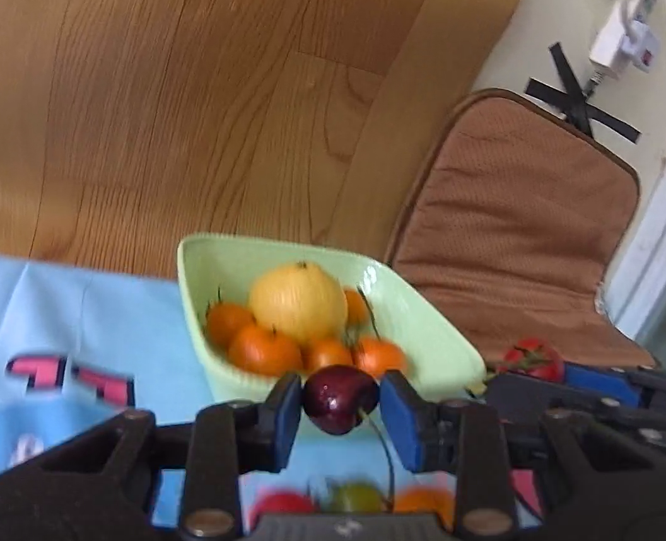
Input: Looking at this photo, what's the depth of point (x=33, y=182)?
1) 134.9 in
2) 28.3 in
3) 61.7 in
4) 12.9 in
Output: 4
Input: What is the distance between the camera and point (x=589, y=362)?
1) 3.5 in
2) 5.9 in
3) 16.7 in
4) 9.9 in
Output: 3
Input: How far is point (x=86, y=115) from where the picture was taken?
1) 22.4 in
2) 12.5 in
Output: 2
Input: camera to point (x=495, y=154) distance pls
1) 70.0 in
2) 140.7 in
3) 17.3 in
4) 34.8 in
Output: 3
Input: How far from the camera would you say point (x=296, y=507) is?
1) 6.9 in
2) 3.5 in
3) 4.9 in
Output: 1
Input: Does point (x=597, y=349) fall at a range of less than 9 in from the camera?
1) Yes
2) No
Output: 2
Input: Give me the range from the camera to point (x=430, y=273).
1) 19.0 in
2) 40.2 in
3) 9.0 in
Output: 1
